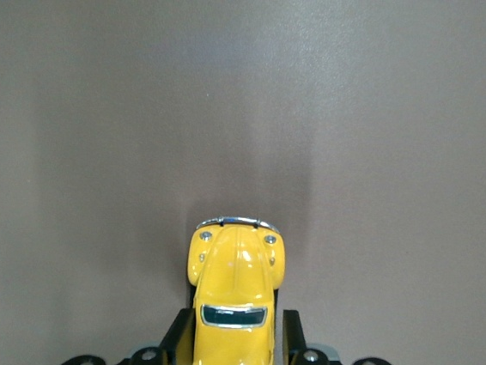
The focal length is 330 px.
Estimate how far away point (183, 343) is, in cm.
13.3
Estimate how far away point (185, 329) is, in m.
0.139
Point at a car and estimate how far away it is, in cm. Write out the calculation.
Position in the image: (236, 258)
Opposite edges: (194, 313), (274, 315)
Size in pixels = sqrt((274 - 194)^2 + (315 - 313)^2) = 80 px
Physical size ≈ 3.5 cm
Distance from the camera = focal length * physical size / size in pixels = 330 * 3.5 / 80 = 14.4 cm
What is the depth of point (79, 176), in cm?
16.9
